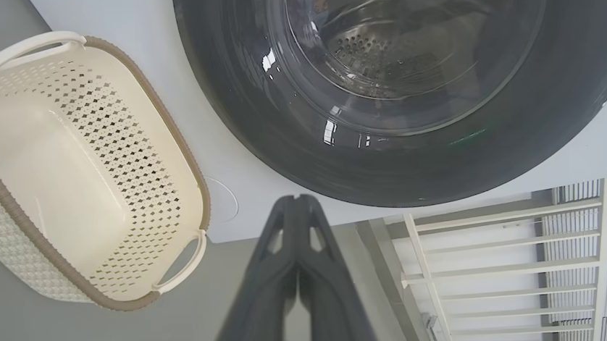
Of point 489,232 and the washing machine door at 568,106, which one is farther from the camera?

Point 489,232 is the farther one.

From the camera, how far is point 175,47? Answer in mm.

437 mm, roughly.

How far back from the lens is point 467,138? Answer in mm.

I'd say 410 mm.

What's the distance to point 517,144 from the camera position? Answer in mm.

Depth: 390 mm.

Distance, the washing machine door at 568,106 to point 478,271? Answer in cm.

About 137.9 cm.

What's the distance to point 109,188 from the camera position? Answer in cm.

The camera is 51.7 cm from point 109,188.

